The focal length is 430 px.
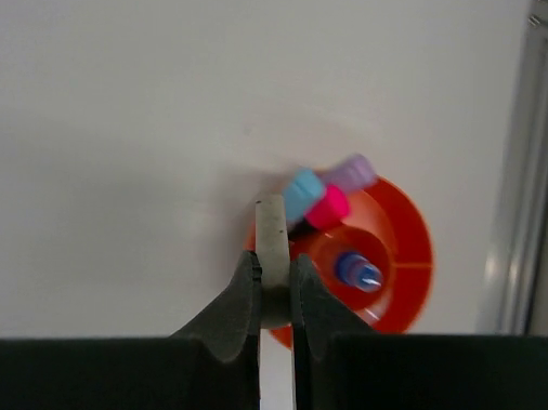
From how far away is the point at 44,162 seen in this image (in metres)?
0.39

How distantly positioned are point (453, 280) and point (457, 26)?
265 millimetres

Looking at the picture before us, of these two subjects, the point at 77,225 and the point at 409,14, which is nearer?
the point at 77,225

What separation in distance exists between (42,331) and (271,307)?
1.164 feet

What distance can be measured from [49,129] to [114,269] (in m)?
0.14

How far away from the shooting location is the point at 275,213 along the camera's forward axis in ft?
0.50

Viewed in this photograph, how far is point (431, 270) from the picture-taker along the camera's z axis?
1.092 feet

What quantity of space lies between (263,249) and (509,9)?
45.3cm

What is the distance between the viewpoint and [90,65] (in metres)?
0.39

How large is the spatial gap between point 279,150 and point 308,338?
1.137 feet

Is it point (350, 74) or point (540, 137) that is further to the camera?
point (540, 137)

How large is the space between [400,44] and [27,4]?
0.36 metres

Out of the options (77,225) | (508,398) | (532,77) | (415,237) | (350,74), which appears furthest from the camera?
(532,77)

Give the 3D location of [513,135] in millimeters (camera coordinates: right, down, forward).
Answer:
(259, -75, 450)

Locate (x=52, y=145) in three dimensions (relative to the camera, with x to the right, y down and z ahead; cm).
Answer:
(-20.3, -5.5, 39.0)

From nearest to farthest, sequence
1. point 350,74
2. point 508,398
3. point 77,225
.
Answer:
point 508,398, point 77,225, point 350,74

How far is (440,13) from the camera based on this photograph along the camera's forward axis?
0.43 meters

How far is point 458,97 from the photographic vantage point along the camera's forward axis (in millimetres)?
434

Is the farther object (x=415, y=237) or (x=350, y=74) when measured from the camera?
(x=350, y=74)

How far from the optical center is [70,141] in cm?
39.2

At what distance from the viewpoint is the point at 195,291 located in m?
0.41

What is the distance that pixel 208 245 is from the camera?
40.7 centimetres

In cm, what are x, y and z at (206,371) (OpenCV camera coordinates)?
(-0.7, 1.6, 4.2)
